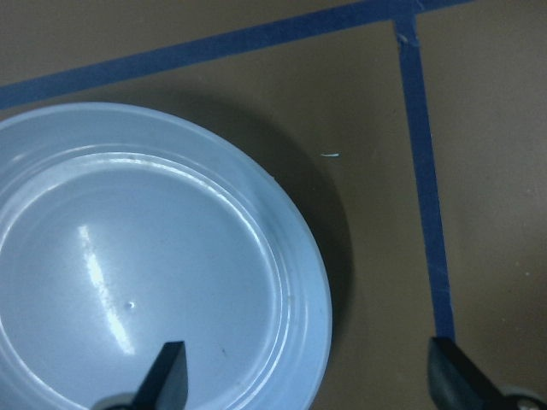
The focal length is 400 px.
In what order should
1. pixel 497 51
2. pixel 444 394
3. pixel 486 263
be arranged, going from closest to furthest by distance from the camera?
pixel 444 394
pixel 497 51
pixel 486 263

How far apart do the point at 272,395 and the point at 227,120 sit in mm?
143

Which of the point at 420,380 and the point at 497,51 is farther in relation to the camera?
the point at 420,380

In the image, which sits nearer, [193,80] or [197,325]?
[193,80]

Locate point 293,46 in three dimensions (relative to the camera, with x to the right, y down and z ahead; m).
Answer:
(0.008, -0.071, 0.178)

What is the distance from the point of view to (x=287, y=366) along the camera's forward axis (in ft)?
0.672

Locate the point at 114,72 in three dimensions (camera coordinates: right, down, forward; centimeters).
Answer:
(-7.3, -6.0, 18.0)

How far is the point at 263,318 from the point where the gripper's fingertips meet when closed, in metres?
0.046

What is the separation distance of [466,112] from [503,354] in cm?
13.0

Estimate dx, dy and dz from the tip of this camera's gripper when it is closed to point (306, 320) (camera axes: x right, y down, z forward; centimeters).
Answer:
(0.4, 0.0, 3.7)

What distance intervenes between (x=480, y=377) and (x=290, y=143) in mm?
120

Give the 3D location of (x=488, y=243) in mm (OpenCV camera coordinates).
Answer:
(106, 19, 198)

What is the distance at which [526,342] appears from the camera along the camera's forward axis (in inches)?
8.24

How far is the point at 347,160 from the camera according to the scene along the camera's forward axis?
0.189 m

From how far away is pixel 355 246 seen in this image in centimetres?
19.8

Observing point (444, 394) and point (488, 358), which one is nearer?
point (444, 394)

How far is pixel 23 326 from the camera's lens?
203 mm

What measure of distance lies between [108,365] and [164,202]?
94 mm

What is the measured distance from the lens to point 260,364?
20.8 centimetres

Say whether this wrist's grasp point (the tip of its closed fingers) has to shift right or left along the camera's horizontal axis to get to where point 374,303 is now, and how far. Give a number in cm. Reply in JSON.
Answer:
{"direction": "right", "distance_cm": 3.9}

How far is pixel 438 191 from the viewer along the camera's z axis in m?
0.192

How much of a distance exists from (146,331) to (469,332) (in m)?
0.168

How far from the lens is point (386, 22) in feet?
0.577

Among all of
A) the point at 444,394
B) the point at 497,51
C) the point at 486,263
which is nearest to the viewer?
the point at 444,394

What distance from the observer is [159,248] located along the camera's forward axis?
19.5 centimetres

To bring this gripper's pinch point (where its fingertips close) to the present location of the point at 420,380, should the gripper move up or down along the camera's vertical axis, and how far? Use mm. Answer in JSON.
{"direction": "down", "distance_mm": 37}
